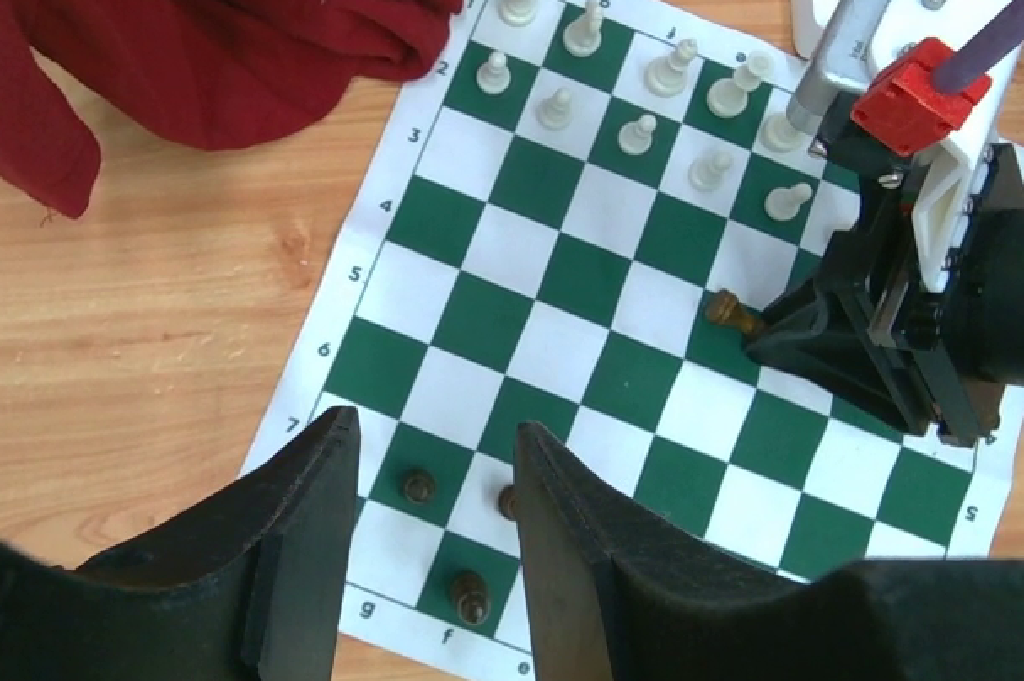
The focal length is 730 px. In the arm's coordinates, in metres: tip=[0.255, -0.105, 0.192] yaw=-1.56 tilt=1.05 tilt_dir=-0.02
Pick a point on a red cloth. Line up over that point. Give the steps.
Red cloth: pixel (130, 14)
Going straight down, the gripper lands at: (413, 451)
Error right in the image ≈ -0.098 m
Error up in the image ≈ 0.134 m
Image right, in the arm's axes = (cos(yaw), sin(yaw)) = (cos(-1.56), sin(-1.56)) = (0.011, -1.000)
Image up, in the arm's axes = (-sin(yaw), cos(yaw)) = (1.000, 0.011)
Move = error right * image right + error up * image up = -0.098 * (0.011, -1.000) + 0.134 * (1.000, 0.011) = (0.133, 0.099) m
Target = tip + move = (0.255, -0.105) + (0.133, 0.099) = (0.388, -0.006) m
Length of the move = sqrt(0.133^2 + 0.099^2) = 0.166 m
Lined up to begin with (within 0.02 m)? 0.166 >= 0.02, so no
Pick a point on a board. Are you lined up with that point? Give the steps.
Board: pixel (582, 280)
Going straight down, the gripper lands at: (413, 451)
Error right in the image ≈ 0.077 m
Error up in the image ≈ 0.080 m
Image right, in the arm's axes = (cos(yaw), sin(yaw)) = (cos(-1.56), sin(-1.56)) = (0.011, -1.000)
Image up, in the arm's axes = (-sin(yaw), cos(yaw)) = (1.000, 0.011)
Move = error right * image right + error up * image up = 0.077 * (0.011, -1.000) + 0.080 * (1.000, 0.011) = (0.081, -0.076) m
Target = tip + move = (0.255, -0.105) + (0.081, -0.076) = (0.336, -0.181) m
Length of the move = sqrt(0.081^2 + (-0.076)^2) = 0.111 m
Lined up (within 0.02 m)? 0.111 >= 0.02, so no
